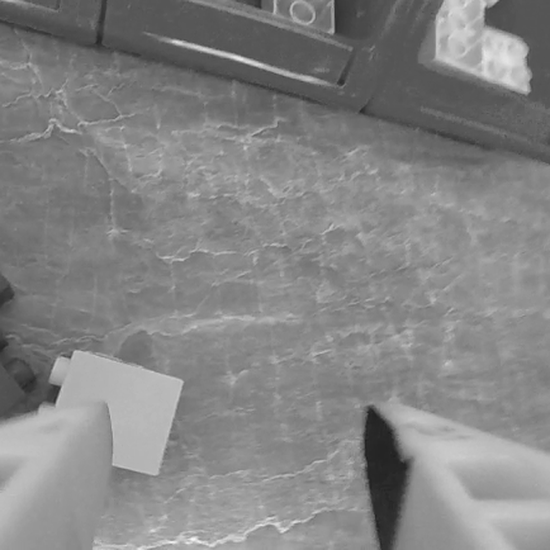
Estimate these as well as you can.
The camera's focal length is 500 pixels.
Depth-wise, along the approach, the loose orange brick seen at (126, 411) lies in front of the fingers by 5.5 cm.
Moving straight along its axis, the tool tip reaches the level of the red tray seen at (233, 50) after 15.3 cm.
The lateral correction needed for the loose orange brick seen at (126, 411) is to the left.
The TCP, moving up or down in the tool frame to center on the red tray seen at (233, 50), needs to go 5.6 cm up.
